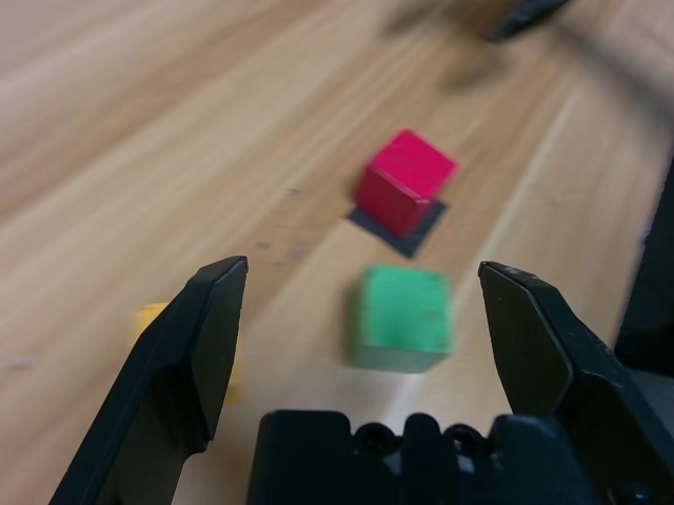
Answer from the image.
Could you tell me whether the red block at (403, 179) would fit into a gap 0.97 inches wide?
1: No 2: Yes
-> 1: No
